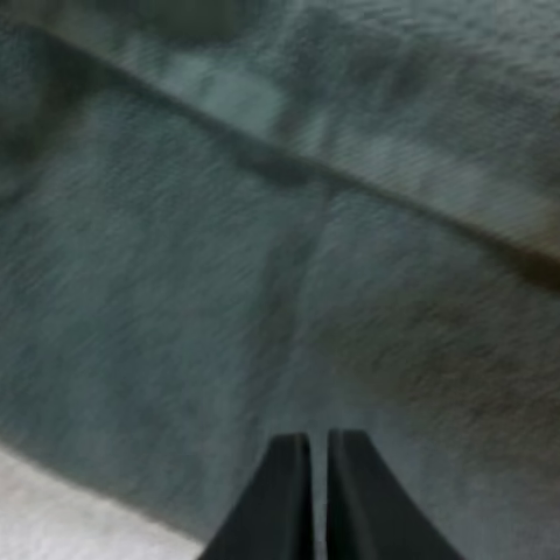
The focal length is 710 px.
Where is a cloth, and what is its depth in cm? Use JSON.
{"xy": [142, 292], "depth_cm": 27.2}
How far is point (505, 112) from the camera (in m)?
0.23
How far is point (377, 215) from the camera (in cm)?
24.5
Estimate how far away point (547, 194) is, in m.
0.23
